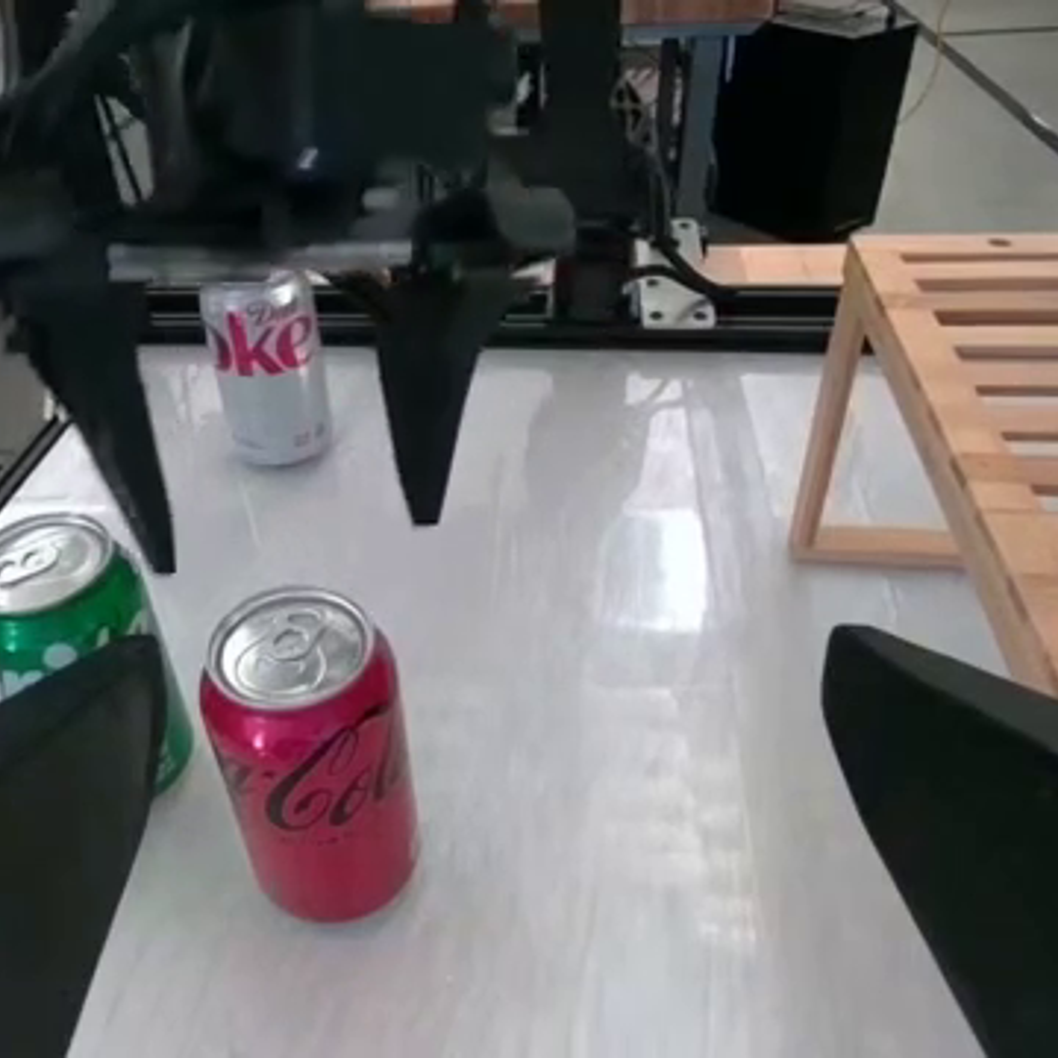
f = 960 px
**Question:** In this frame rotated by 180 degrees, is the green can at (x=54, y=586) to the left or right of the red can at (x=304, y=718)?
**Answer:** right

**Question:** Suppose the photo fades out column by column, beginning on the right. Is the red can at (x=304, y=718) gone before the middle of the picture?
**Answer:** no

